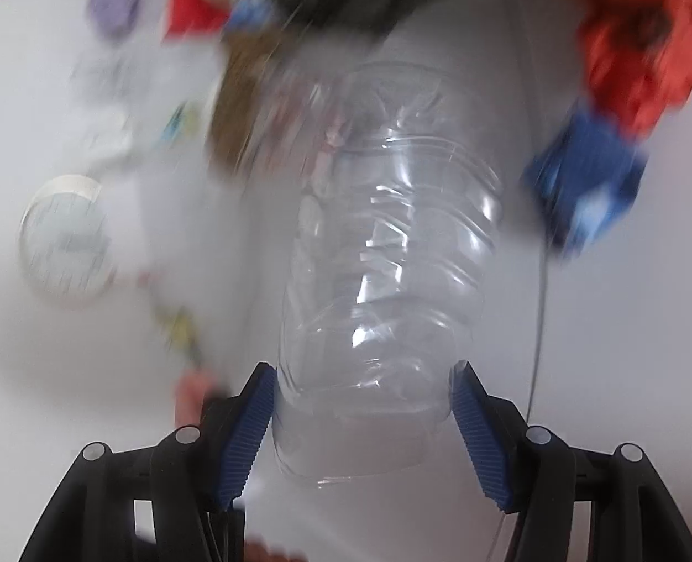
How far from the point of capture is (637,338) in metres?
0.091

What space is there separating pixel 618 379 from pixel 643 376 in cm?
1.1

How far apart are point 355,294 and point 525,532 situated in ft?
0.350

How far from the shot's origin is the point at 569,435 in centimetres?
12.1

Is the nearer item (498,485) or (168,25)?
(498,485)

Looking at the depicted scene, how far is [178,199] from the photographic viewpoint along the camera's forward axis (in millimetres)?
379

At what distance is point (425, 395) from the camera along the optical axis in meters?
0.136

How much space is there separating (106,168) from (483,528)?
78.8 centimetres

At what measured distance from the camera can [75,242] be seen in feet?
1.775

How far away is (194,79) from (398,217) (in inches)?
11.19

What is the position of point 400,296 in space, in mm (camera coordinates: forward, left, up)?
(127, -20, -6)

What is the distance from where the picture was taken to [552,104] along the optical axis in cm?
9.0

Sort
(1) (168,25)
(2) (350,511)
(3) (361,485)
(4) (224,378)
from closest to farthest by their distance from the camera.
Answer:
(1) (168,25) → (3) (361,485) → (2) (350,511) → (4) (224,378)

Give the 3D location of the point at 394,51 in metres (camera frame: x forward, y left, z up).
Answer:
(0.125, -0.020, 0.102)

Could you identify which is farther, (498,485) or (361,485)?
(361,485)

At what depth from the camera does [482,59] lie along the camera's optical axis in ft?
0.332

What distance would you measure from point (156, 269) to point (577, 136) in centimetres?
70.3

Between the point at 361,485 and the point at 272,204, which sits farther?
the point at 361,485

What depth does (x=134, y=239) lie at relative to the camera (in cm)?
57.7

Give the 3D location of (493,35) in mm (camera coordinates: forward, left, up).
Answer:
(93, -54, 92)

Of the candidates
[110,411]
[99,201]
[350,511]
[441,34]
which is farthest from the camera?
[110,411]

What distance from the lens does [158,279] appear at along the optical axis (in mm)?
616

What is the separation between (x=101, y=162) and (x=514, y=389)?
0.728m
